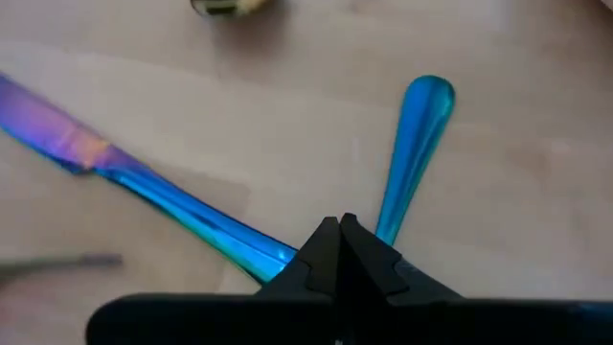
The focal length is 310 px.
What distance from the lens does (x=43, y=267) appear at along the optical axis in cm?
11.1

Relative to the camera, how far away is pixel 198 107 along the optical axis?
12.1 centimetres

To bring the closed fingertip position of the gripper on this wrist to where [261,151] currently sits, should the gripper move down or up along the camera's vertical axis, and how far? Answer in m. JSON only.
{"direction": "up", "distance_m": 0.026}

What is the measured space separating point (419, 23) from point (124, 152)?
12.6 centimetres

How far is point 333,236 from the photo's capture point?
0.09 metres

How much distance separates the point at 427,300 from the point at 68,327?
116mm

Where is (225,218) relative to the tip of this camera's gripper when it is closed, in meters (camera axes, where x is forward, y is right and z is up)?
(0.003, -0.040, 0.003)

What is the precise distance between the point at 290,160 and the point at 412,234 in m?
0.05

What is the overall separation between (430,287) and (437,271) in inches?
1.50

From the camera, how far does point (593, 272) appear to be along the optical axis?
9.1 cm

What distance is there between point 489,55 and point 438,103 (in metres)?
0.03

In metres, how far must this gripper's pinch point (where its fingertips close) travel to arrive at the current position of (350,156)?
0.03

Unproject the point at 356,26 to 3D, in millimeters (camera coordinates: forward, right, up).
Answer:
(124, 20, 59)

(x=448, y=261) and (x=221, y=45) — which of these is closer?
(x=448, y=261)

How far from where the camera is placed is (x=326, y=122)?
0.378 feet

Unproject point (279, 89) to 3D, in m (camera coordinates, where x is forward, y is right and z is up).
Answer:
(0.121, -0.011, 0.032)

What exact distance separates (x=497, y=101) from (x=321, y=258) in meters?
0.09

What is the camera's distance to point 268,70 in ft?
0.41

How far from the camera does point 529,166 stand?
0.10 metres

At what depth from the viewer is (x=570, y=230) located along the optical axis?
9.4 centimetres

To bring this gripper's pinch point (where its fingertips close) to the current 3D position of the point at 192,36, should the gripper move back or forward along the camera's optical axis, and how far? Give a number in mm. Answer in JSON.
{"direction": "forward", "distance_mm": 24}

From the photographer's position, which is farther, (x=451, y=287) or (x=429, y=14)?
(x=429, y=14)

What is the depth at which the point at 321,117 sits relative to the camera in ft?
0.38

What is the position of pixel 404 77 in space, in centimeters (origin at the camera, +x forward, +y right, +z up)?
(11.6, 3.6, 3.6)

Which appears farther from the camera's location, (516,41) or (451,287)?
(516,41)
